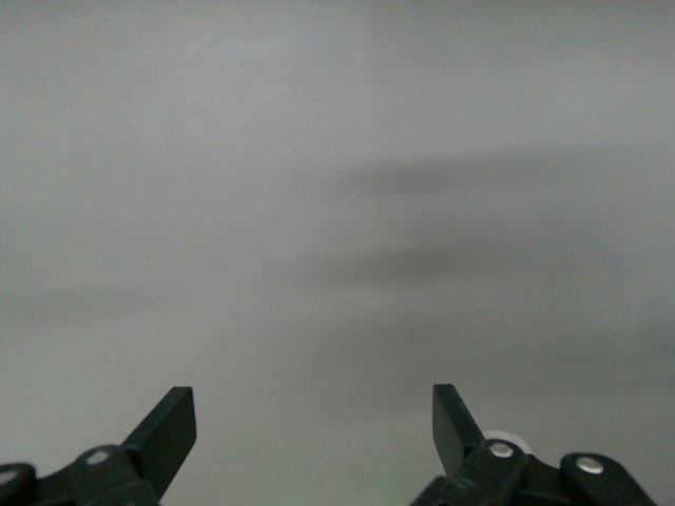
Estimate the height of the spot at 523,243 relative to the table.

0.0 inches.

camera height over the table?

16.3 inches.

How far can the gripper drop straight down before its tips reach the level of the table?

11.0 inches.

